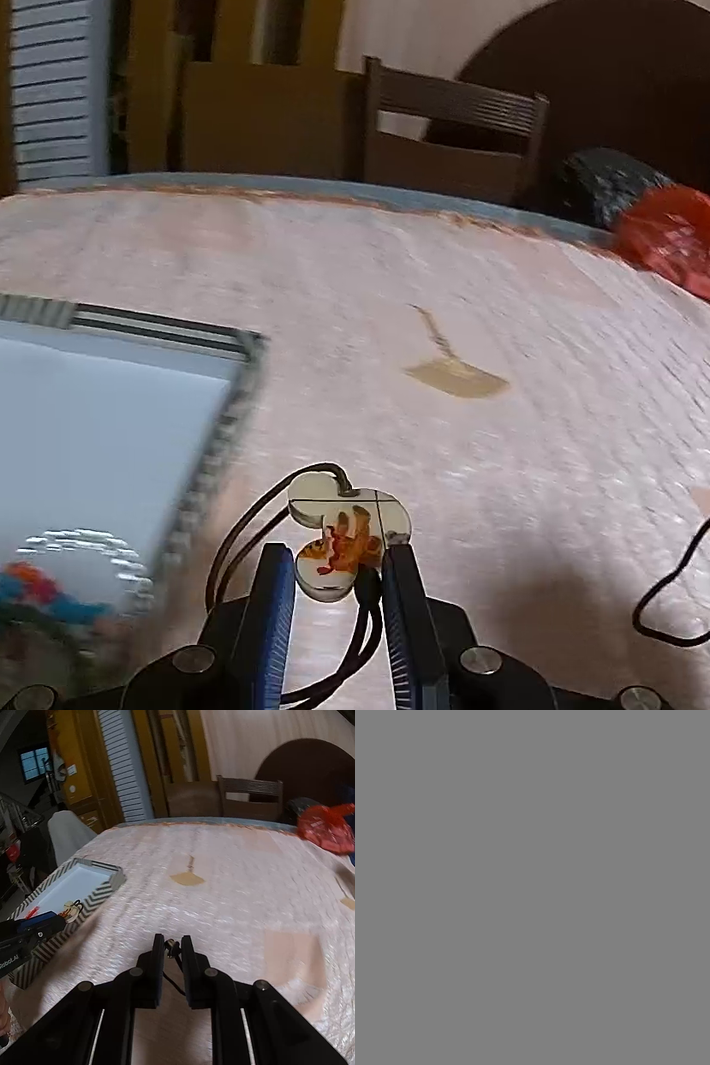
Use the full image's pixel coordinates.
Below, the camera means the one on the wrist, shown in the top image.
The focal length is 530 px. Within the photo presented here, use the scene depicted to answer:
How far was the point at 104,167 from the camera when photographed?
1092 mm

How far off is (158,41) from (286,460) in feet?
3.31

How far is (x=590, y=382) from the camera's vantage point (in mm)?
381

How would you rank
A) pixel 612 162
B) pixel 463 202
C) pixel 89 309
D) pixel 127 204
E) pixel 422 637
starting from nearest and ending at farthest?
pixel 422 637
pixel 89 309
pixel 127 204
pixel 463 202
pixel 612 162

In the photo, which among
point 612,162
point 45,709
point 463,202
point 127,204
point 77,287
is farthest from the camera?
point 612,162

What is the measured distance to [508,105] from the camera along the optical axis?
0.97m

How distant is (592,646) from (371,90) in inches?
37.42

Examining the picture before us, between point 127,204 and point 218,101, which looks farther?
point 218,101

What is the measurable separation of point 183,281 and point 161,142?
2.558 ft

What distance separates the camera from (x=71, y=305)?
29.5cm

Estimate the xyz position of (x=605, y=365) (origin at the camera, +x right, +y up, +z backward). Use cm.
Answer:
(21.1, -0.4, -40.8)

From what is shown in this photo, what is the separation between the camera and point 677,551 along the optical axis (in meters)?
0.25

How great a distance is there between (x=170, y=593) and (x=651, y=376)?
41.2 centimetres

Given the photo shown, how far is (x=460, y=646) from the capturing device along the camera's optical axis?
0.259 feet

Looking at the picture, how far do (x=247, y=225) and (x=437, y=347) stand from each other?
0.809ft

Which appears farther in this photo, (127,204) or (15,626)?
(127,204)

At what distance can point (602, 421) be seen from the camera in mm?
345

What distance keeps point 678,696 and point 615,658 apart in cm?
4.3

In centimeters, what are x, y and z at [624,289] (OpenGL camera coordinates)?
(31.4, 8.4, -56.0)

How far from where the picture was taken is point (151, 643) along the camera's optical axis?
0.17m

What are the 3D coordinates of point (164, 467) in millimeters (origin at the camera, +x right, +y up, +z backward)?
(-95, -55, -247)

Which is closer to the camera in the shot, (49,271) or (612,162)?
(49,271)

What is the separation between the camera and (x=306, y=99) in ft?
3.17
